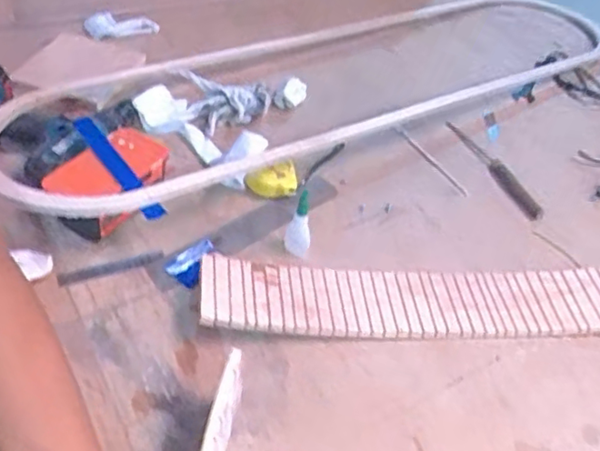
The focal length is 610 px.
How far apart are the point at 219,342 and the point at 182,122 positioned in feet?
1.217

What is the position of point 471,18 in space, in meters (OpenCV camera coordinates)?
(0.319, -0.385, 1.127)

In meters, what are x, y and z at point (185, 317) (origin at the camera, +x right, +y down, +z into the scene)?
(-0.126, 0.102, 0.668)

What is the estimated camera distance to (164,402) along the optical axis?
0.607m

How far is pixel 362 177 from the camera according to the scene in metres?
0.845

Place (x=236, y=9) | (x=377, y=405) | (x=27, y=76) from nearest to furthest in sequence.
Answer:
(x=377, y=405) < (x=27, y=76) < (x=236, y=9)

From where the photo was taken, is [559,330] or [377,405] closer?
[377,405]

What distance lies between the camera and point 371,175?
85.0 cm

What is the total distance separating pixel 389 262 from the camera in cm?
79.4

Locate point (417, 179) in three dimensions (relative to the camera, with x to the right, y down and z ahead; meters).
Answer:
(0.164, -0.064, 0.846)

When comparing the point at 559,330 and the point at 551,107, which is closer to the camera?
the point at 559,330

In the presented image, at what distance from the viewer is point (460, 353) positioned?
2.174 ft

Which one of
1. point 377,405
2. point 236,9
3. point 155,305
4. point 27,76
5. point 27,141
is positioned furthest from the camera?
point 236,9

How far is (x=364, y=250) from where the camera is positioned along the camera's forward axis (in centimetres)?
79.7

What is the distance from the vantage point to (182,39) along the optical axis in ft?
3.943

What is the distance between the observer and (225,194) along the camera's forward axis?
817 mm

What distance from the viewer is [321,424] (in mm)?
596

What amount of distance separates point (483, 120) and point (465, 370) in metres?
0.458

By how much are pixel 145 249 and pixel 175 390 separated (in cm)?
19.1

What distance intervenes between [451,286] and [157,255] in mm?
350

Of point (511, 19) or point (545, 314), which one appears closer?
point (545, 314)

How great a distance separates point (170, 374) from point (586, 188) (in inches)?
24.36

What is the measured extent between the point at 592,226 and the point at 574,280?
13.5 centimetres
